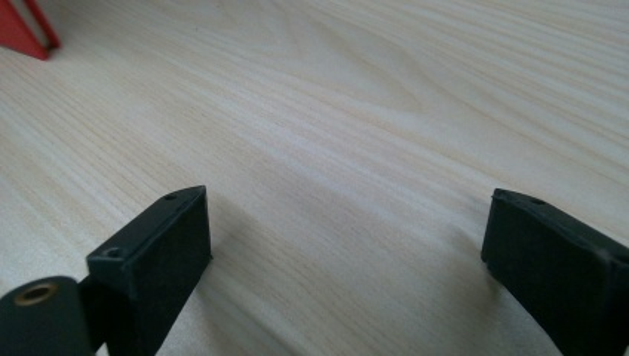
By my estimate, the book at pixel (30, 33) is 13.4cm from the camera.
The surface at (343, 321) is at a depth of 9.0cm.
Of the surface at (33, 276) and the surface at (122, 125), the one in front from the camera's view is the surface at (33, 276).
